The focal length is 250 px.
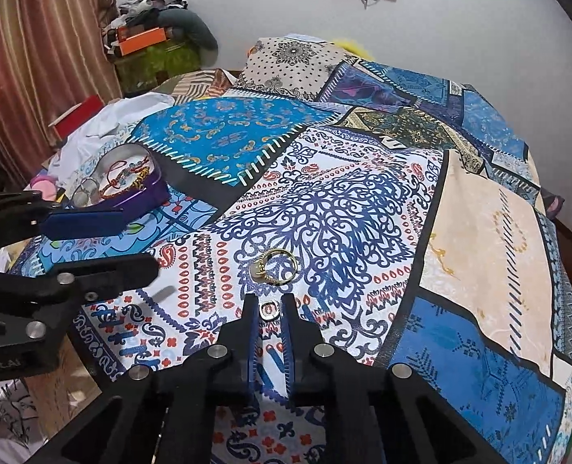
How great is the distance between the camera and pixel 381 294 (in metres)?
0.12

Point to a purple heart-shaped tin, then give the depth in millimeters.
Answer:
(150, 193), 199 millimeters

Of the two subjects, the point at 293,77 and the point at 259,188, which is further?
the point at 293,77

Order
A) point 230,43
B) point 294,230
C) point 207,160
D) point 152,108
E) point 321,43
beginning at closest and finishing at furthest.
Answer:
point 294,230 < point 207,160 < point 321,43 < point 152,108 < point 230,43

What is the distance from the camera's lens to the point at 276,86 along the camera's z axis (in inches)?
19.39

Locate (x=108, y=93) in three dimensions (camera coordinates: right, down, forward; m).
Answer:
(-1.193, -0.985, 1.227)

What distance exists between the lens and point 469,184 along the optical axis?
0.22 meters

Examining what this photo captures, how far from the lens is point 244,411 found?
7.8cm

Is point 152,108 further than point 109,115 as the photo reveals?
Yes

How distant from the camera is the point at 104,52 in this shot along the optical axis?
1014mm

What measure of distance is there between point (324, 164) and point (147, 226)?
17.9 cm

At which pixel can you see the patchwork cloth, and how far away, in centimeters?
(476, 224), 18.2 centimeters

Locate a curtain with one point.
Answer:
(28,53)

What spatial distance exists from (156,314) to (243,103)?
33.1 cm

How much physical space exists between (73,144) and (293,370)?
0.90m

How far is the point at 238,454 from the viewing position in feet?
0.20

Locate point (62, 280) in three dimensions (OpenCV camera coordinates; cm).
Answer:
(-8.1, 1.7, 6.4)

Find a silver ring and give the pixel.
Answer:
(270, 310)

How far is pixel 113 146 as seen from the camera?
0.29 metres

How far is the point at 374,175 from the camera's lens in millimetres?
177

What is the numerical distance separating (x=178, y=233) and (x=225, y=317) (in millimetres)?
107
